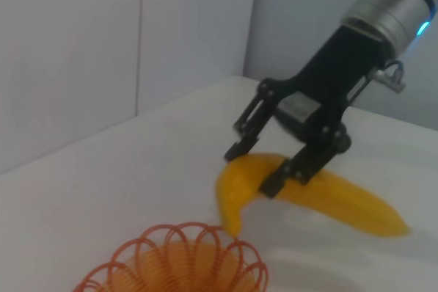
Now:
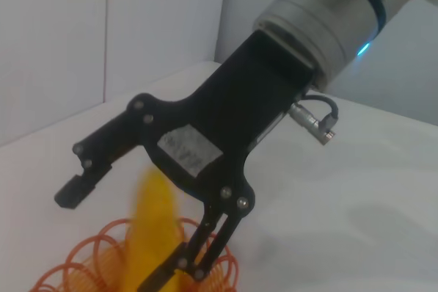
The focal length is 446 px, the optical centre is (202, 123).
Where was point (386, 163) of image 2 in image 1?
[414, 176]
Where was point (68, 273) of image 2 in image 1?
[112, 271]
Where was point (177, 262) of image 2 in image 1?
moved
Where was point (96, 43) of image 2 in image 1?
[132, 60]
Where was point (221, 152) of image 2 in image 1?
moved
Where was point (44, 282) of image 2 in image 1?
[91, 278]
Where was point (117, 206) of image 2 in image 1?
[153, 213]
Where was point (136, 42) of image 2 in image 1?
[168, 58]
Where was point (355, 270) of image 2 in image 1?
[382, 278]
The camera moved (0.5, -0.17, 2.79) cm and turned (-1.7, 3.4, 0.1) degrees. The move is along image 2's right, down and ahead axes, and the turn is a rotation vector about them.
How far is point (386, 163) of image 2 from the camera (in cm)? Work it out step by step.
Match in image 1: (414, 176)
Lens distortion: small
Corrected for the turn = (414, 176) rotated by (1.7, -3.4, -0.1) degrees = (382, 161)
Shift in x = 382 - 386 = -4 px, too small to triangulate
Depth ≈ 62.7 cm
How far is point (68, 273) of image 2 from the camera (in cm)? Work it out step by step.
Match in image 1: (112, 271)
Lens distortion: small
Corrected for the turn = (112, 271) rotated by (1.7, -3.4, -0.1) degrees = (85, 259)
Shift in x = 85 - 68 = 17 px
Pixels from centre = 85 - 202 = -117 px
Depth = (focal length * move right - pixels from centre * move ahead) / shift = (446 * 0.5 - (-117) * 2.79) / 17 = (223 - (-326.43)) / 17 = 549.43 / 17 = 32.3 cm
